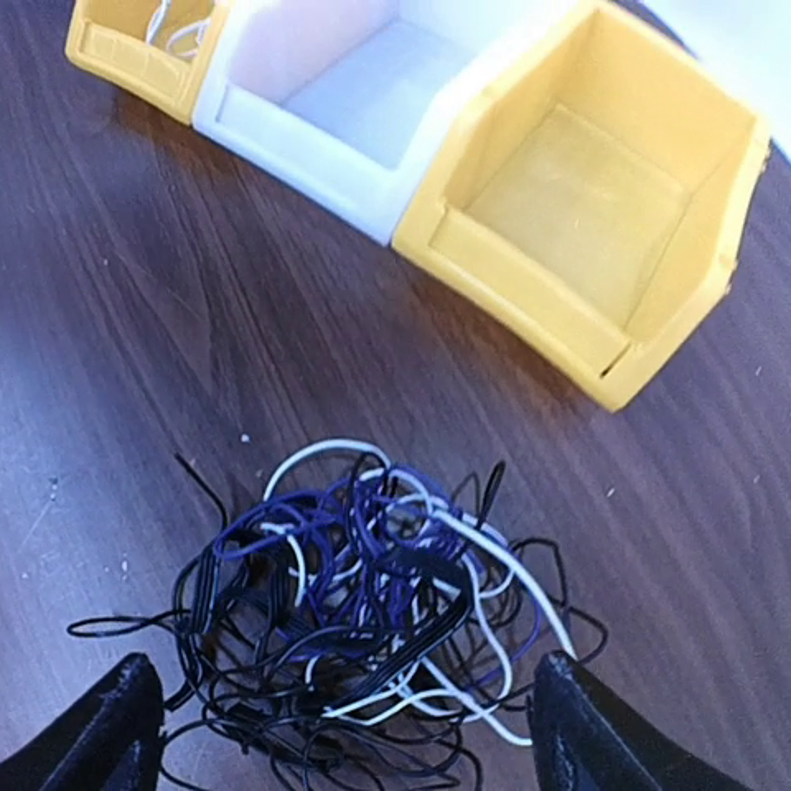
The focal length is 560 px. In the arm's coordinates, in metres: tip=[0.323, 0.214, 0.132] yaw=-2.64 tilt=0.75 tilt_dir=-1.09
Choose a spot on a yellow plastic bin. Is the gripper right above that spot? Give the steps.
Yellow plastic bin: at (580, 205)
Going straight down, the gripper lands at: (341, 644)
Offset right in the picture ≈ 0.131 m
Offset up in the picture ≈ 0.203 m
Picture right, in the arm's axes = (cos(yaw), sin(yaw)) = (cos(-2.64), sin(-2.64)) = (-0.877, -0.481)
Picture up, in the arm's axes = (-sin(yaw), cos(yaw)) = (0.481, -0.877)
Move = offset right · picture right + offset up · picture up = 0.131 · (-0.877, -0.481) + 0.203 · (0.481, -0.877) = (-0.017, -0.241) m
New position = tip + move = (0.323, 0.214) + (-0.017, -0.241) = (0.306, -0.027) m
Distance to move = √((-0.017)² + (-0.241)²) = 0.242 m
Lined up (within 0.02 m)? 0.242 ≥ 0.02, so no
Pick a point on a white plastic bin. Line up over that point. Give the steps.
White plastic bin: at (341, 94)
Going straight down, the gripper lands at: (341, 644)
Offset right in the picture ≈ 0.004 m
Offset up in the picture ≈ 0.278 m
Picture right, in the arm's axes = (cos(yaw), sin(yaw)) = (cos(-2.64), sin(-2.64)) = (-0.877, -0.481)
Picture up, in the arm's axes = (-sin(yaw), cos(yaw)) = (0.481, -0.877)
Move = offset right · picture right + offset up · picture up = 0.004 · (-0.877, -0.481) + 0.278 · (0.481, -0.877) = (0.130, -0.246) m
New position = tip + move = (0.323, 0.214) + (0.130, -0.246) = (0.453, -0.032) m
Distance to move = √(0.130² + (-0.246)²) = 0.278 m
Already lined up (within 0.02 m)? 0.278 ≥ 0.02, so no
